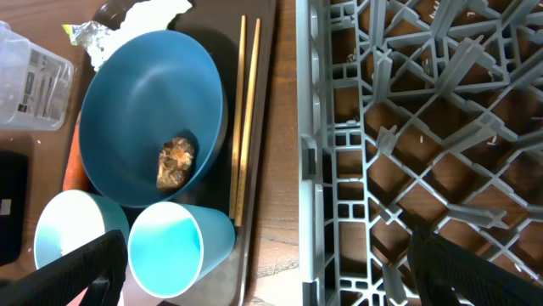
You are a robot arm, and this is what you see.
Tell me how to nudge the arm so it's aiming right at the grey rack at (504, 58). Report lengths in centimeters.
Right 20 cm; up 5 cm.

Should the jaws be shifted right to match up with the blue bowl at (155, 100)?
No.

How far is it, along the gripper's heading, from the fingertips to the grey rack, in centimeters?
17 cm.

What advance is still needed to bring the fingertips level with the blue bowl, in centimeters?
29 cm.

